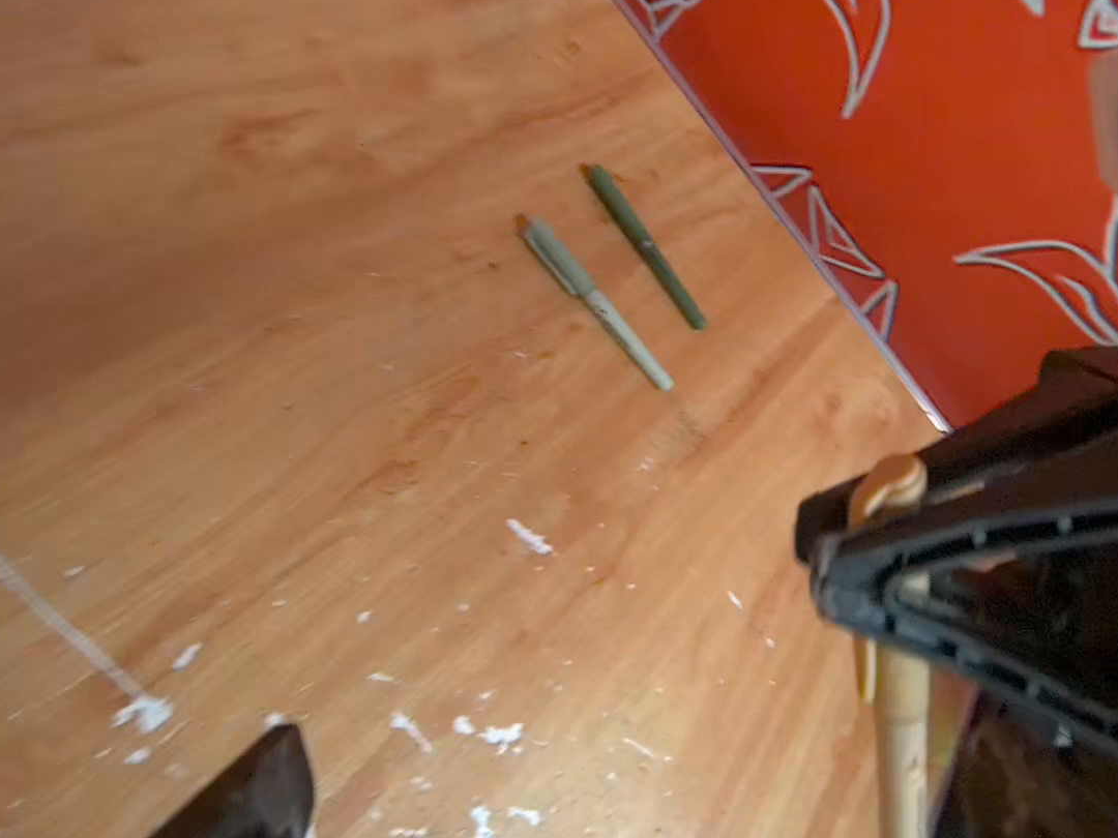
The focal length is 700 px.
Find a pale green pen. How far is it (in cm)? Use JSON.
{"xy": [599, 304], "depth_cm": 46.6}
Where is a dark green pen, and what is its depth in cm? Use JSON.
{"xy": [643, 248], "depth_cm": 51.4}
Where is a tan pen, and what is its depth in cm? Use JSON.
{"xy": [902, 765], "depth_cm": 15.8}
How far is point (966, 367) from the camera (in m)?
0.688
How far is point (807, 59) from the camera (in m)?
0.643
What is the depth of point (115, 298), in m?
0.322
